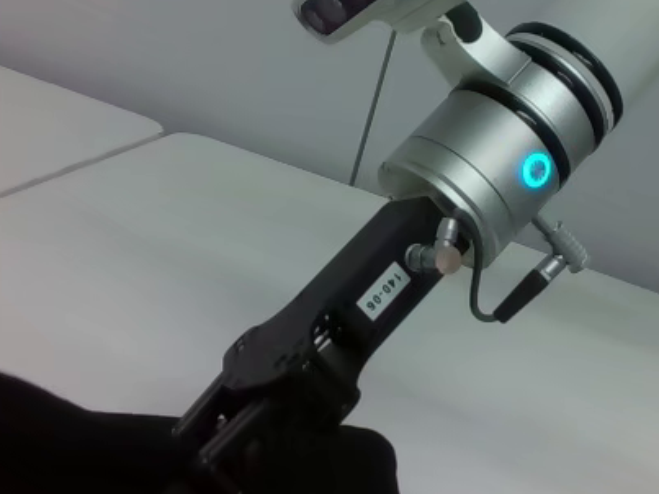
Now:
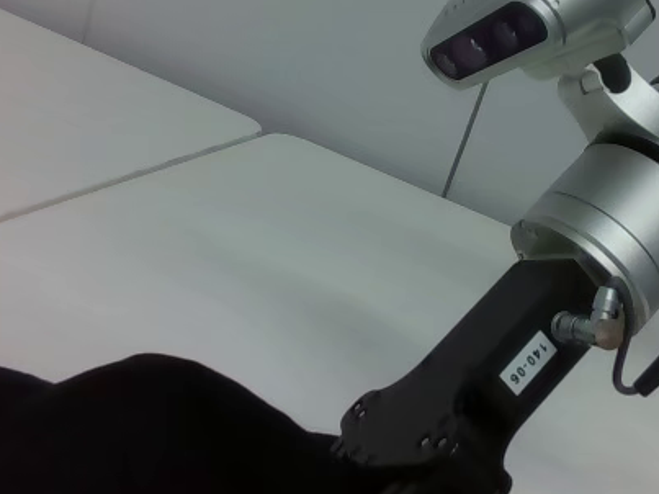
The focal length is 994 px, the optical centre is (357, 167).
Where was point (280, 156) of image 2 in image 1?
[184, 155]
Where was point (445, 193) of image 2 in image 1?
[352, 181]
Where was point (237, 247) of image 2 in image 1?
[142, 247]
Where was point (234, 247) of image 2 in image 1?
[139, 248]
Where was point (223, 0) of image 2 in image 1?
[114, 2]
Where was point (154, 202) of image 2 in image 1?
[53, 208]
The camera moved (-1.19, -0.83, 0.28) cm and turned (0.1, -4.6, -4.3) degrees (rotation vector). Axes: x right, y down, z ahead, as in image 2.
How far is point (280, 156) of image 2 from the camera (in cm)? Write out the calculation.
Same point in image 1: (184, 155)
Lens distortion: small
Without the rotation = (184, 155) rotated by (-0.1, 4.6, 4.3) degrees = (266, 147)
Shift in x = 266 − 280 = -14 px
Pixels from centre = 266 − 357 = -91 px
Depth = (focal length × move right − pixels from centre × move ahead) ÷ shift = (994 × (-1.19) − (-91) × 0.28) ÷ (-14) = (-1182.86 − (-25.48)) ÷ (-14) = -1157.38 ÷ (-14) = 82.7 cm
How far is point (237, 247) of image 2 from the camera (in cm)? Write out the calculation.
Same point in image 1: (142, 247)
Lens distortion: small
Without the rotation = (142, 247) rotated by (-0.1, 4.6, 4.3) degrees = (219, 234)
Shift in x = 219 − 237 = -18 px
Pixels from centre = 219 − 357 = -138 px
Depth = (focal length × move right − pixels from centre × move ahead) ÷ shift = (994 × (-1.19) − (-138) × 0.28) ÷ (-18) = (-1182.86 − (-38.64)) ÷ (-18) = -1144.22 ÷ (-18) = 63.6 cm
